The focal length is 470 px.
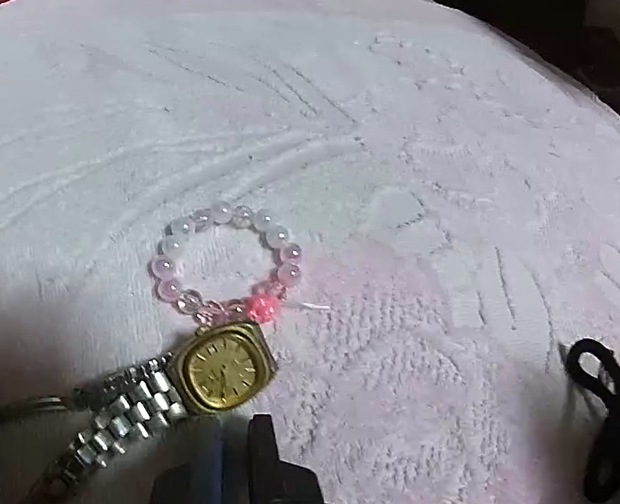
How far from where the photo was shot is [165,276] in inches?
5.74

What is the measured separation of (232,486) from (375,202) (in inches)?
5.01

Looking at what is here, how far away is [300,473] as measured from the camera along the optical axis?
0.329 ft

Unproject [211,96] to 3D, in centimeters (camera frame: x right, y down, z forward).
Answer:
(-5.0, -8.4, 23.3)

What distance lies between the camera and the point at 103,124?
7.95 inches

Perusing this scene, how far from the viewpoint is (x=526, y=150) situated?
0.909 feet

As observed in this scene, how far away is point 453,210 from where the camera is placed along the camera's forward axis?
0.681 ft

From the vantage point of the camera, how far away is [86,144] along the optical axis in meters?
0.189

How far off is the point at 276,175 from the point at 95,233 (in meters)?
0.078

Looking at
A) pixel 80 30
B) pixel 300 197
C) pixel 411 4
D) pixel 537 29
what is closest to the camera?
pixel 300 197

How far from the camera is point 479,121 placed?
0.938 feet

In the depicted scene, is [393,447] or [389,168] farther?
[389,168]

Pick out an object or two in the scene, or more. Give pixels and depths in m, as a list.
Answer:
- gold watch (224, 372): 0.122 m
- pink-white towel (379, 132): 0.239 m

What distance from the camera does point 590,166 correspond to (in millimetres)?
296

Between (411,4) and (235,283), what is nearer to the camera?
(235,283)

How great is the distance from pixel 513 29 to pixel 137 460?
937mm

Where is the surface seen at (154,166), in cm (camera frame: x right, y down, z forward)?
(-6.4, -3.7, 18.4)

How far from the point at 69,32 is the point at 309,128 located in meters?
0.207
